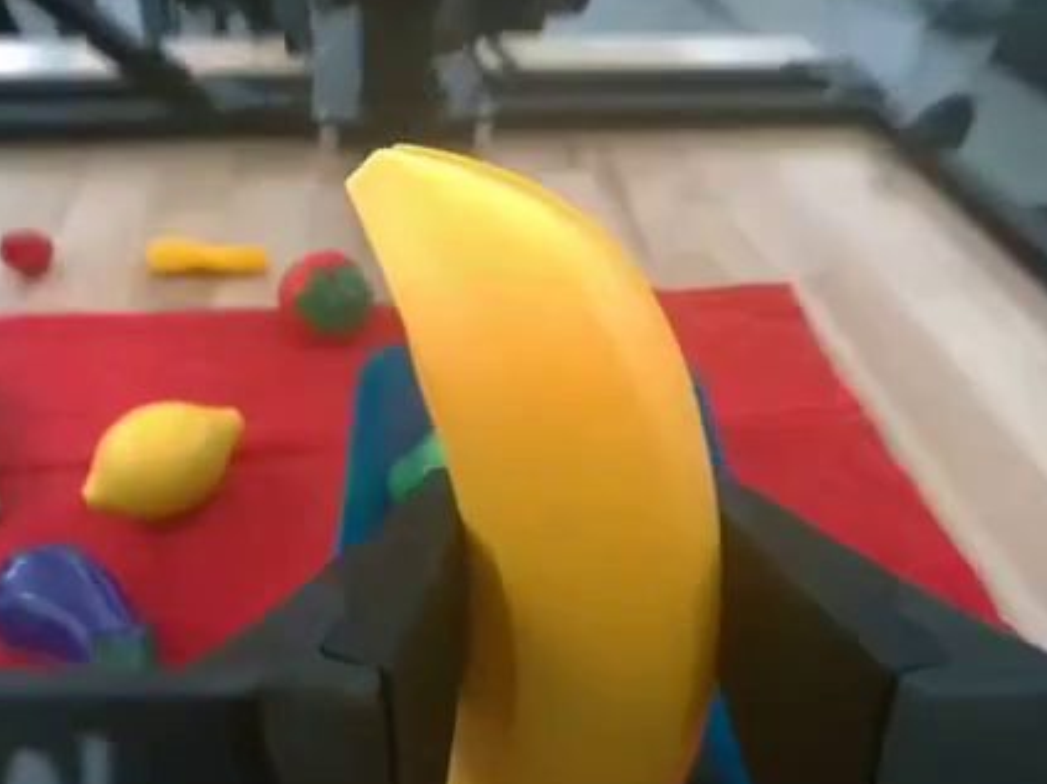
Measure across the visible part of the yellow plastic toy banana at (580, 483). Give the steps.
Physical span: about 2.8 cm
Edge pixels: (457, 502), (710, 465)
Span in pixels = sqrt((710 - 457)^2 + (502 - 465)^2) = 256 px
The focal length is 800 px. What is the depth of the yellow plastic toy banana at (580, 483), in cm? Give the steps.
Depth = focal length * physical span / span in pixels = 800 * 2.8 / 256 = 8.8 cm
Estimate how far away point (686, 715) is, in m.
0.090
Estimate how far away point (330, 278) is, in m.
0.375
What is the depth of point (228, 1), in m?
0.358
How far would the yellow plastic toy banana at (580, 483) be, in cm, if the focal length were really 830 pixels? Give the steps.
Depth = focal length * physical span / span in pixels = 830 * 2.8 / 256 = 9.1 cm
